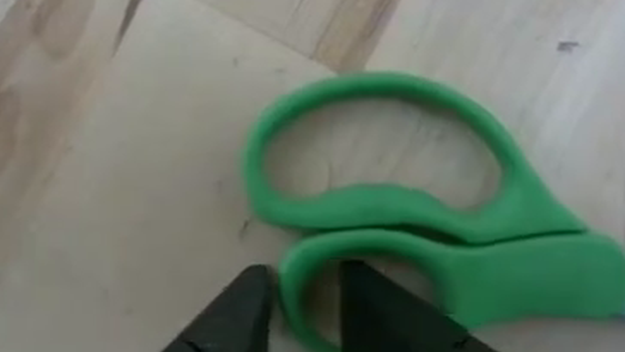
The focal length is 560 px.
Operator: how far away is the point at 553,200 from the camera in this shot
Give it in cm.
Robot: roughly 11.4 cm
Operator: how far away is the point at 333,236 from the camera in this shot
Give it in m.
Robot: roughly 0.107 m
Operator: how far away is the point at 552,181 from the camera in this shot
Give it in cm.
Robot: roughly 11.7 cm
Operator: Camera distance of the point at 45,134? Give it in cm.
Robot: roughly 10.0 cm
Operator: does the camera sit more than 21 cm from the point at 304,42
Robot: nope
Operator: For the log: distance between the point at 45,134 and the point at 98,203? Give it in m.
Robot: roughly 0.016 m
